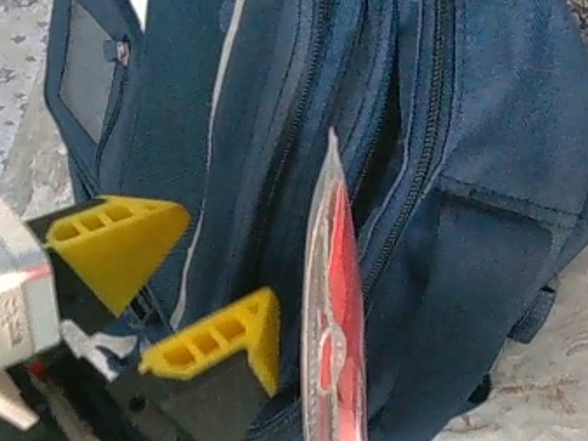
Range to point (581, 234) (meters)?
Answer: Estimated at 0.246 meters.
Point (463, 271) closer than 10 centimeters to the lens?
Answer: no
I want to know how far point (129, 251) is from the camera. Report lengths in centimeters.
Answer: Roughly 31.0 centimeters from the viewpoint.
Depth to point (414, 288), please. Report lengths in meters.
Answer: 0.243 meters or so.
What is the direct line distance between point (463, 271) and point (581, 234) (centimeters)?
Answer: The distance is about 5.3 centimeters.
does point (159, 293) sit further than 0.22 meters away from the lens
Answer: yes
